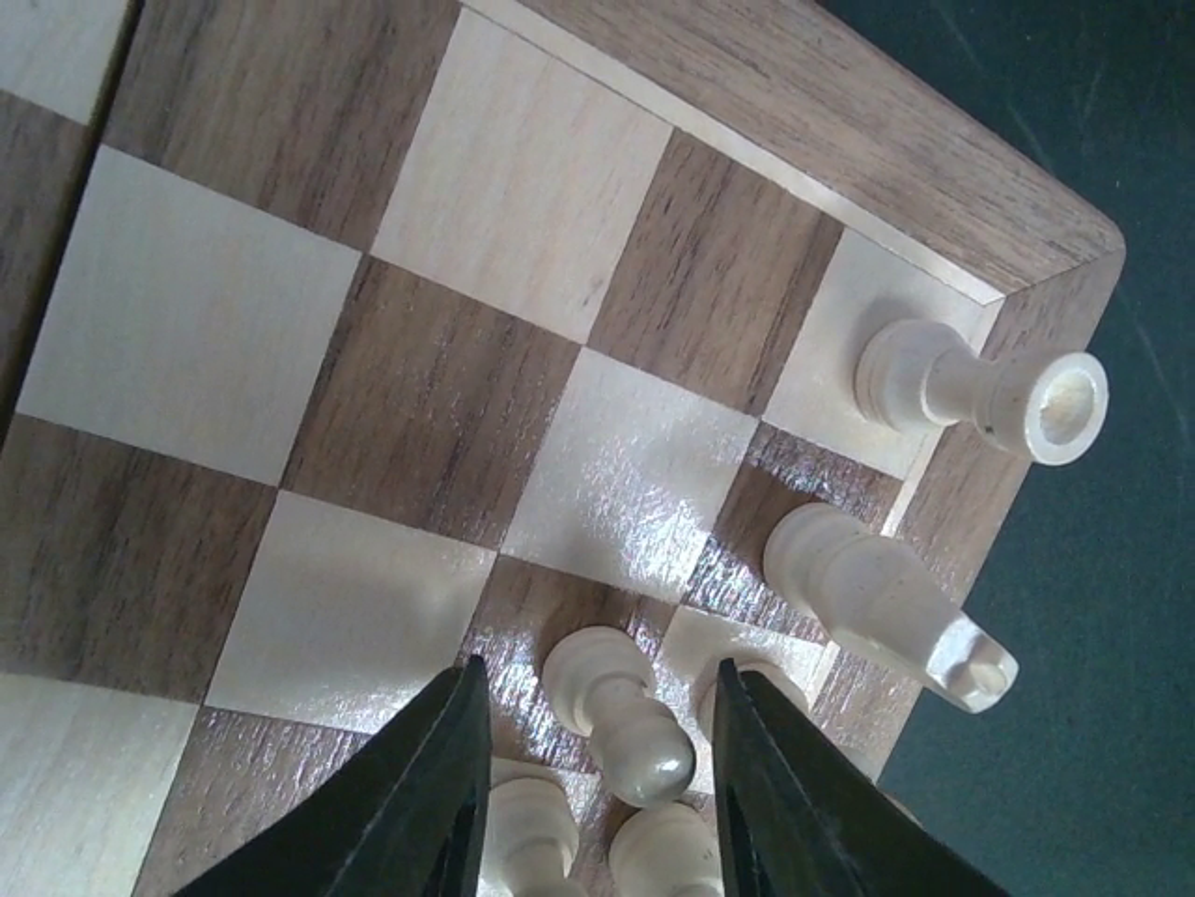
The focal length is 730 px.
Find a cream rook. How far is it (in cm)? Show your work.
Location: (943, 384)
Opposite edges: (855, 365), (1104, 416)
Apparent span = sqrt((1104 - 855)**2 + (416 - 365)**2) = 254 px
Physical span ~ 3.3 cm
Depth = focal length * physical span / apparent span = 730 * 3.3 / 254 = 9.5 cm
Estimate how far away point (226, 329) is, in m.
0.08
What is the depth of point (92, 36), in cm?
7.4
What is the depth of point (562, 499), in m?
0.10
